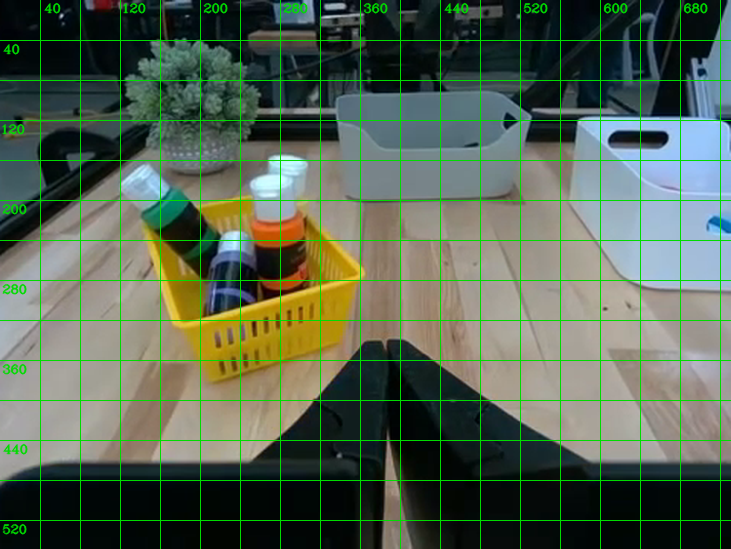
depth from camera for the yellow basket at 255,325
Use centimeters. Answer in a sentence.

The depth of the yellow basket at 255,325 is 27.6 centimeters.

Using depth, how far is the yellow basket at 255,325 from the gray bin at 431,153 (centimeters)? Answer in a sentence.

The segment joining the yellow basket at 255,325 and the gray bin at 431,153 has a length of 29.2 centimeters.

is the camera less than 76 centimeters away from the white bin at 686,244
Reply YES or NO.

YES

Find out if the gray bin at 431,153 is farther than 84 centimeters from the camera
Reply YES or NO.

NO

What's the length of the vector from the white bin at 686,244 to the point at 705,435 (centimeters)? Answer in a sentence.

The distance of the white bin at 686,244 from the point at 705,435 is about 14.8 centimeters.

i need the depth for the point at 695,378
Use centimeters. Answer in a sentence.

The point at 695,378 has a depth from the camera of 30.2 centimeters.

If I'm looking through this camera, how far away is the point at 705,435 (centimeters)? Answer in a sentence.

Measured from the camera, the point at 705,435 is 26.5 centimeters away.

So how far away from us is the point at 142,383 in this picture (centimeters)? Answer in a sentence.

Along the camera's viewing axis, the point at 142,383 is 29.6 centimeters out.

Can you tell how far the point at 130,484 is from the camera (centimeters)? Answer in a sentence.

As far as I can tell, the point at 130,484 is 3.4 centimeters from the camera.

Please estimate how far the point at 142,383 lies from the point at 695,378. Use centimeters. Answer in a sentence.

The distance of the point at 142,383 from the point at 695,378 is about 33.6 centimeters.

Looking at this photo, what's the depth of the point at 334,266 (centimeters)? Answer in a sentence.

Along the camera's viewing axis, the point at 334,266 is 32.5 centimeters out.

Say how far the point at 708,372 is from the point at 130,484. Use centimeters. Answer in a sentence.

The point at 708,372 and the point at 130,484 are 35.7 centimeters apart.

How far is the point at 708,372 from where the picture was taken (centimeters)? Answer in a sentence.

From the lens, the point at 708,372 is about 30.6 centimeters away.

